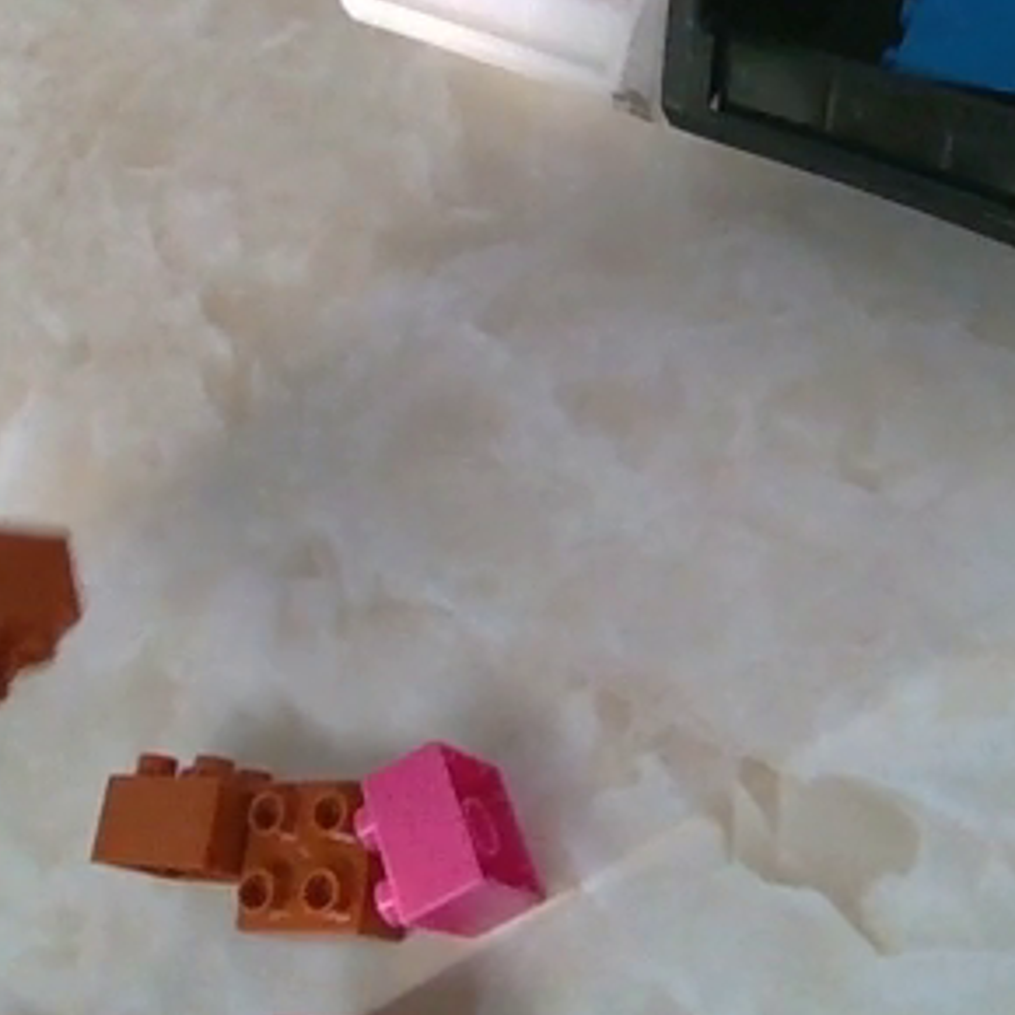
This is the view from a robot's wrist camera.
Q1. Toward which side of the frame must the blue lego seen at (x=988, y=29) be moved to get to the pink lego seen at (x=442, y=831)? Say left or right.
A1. Left

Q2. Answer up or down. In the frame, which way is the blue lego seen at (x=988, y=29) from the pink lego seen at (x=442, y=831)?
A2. Up

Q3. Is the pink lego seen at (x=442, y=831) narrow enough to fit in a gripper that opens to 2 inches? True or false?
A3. True

